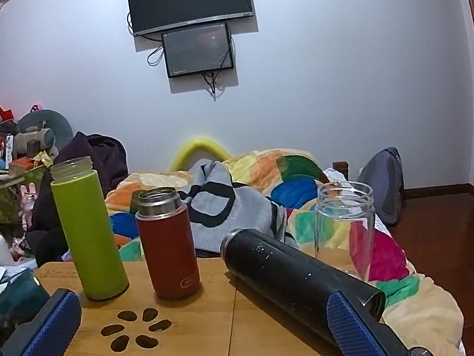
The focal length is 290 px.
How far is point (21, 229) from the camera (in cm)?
173.6
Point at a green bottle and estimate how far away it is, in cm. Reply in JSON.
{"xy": [88, 237], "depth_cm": 33.3}
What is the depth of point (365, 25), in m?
1.362
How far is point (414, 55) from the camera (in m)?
1.369
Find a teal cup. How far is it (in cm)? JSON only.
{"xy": [19, 294], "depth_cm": 26.7}
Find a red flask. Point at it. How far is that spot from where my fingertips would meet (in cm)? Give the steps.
Where the fingertips would meet: pixel (203, 292), depth: about 12.9 cm
Red flask: pixel (168, 245), depth: about 31.8 cm
Forward = object depth - fingertip depth = 31.8 - 12.9 = 18.9 cm
Right of the fingertips: about -3.7 cm
Down from the fingertips: about 0.1 cm
Total distance = sqrt(forward^2 + right^2 + down^2) = sqrt(18.9^2 + (-3.7)^2 + 0.1^2) = 19.3 cm
